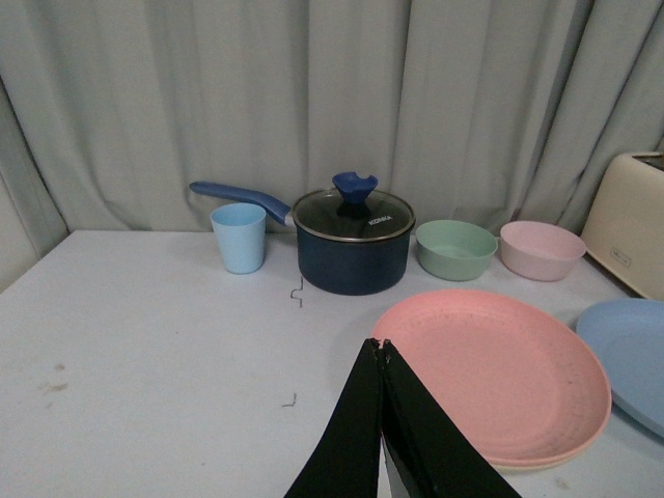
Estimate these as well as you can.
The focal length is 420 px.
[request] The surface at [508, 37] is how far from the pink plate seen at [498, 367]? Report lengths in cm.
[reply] 41.3 centimeters.
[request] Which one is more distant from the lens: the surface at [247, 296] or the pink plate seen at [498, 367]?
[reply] The surface at [247, 296].
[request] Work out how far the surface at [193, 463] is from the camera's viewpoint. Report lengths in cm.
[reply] 35.0 centimeters.
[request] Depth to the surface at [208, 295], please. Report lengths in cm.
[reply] 55.3 centimeters.
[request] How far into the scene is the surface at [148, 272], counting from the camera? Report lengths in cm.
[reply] 59.7 centimeters.
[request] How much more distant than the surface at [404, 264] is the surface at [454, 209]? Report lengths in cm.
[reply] 9.4 centimeters.
